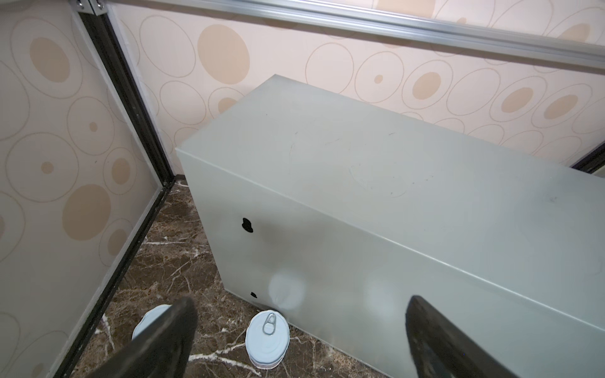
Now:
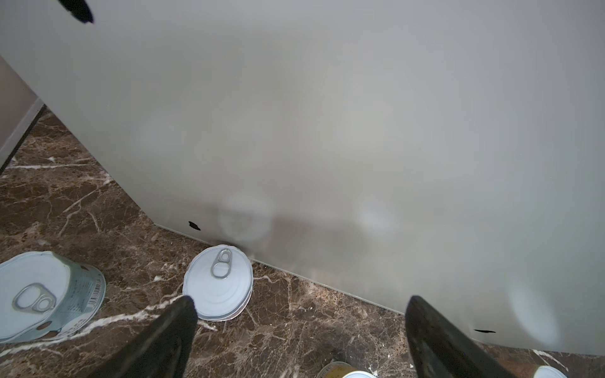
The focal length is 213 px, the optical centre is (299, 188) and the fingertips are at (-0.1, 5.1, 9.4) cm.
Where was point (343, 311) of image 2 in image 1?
[355, 375]
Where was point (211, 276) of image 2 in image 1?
[262, 332]
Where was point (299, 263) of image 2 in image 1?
[322, 329]
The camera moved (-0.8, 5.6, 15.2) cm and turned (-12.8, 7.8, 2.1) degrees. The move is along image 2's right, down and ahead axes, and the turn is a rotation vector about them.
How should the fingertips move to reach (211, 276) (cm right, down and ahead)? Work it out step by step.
Same point in image 1: (262, 332)
Lens distortion: small
Without the rotation = (262, 332) rotated by (12.8, -7.8, -2.1) degrees = (241, 275)
Shift in x = 241 - 211 = 30 px
Pixels from centre = 241 - 299 = -58 px
Depth = (focal length × move right - pixels from centre × move ahead) / shift = (213 × (-0.8) - (-58) × 15.2) / 30 = (-170.4 - (-881.6)) / 30 = 711.2 / 30 = 23.7 cm
Right of the camera ≈ -9.9 cm
Down from the camera ≈ 9.2 cm
Offset = (right, down, depth) - fingertips = (-9.9, 9.2, 23.7) - (-0.1, 5.1, 9.4) = (-9.8, 4.1, 14.3) cm
Would closing now pinch that exact spot? no
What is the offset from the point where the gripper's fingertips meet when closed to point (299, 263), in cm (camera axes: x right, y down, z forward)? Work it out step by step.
Same point in image 1: (322, 329)
Lens distortion: small
Without the rotation = (322, 329) rotated by (12.8, -7.8, -2.1) degrees = (296, 268)
Shift in y = 268 - 263 = 5 px, too small to triangulate
Estimated depth ≈ 25.9 cm
Right of the camera ≈ 0.0 cm
Down from the camera ≈ 8.5 cm
Offset = (right, down, depth) - fingertips = (0.0, 8.5, 25.9) - (-0.1, 5.1, 9.4) = (0.1, 3.4, 16.5) cm
Would closing now pinch that exact spot? no
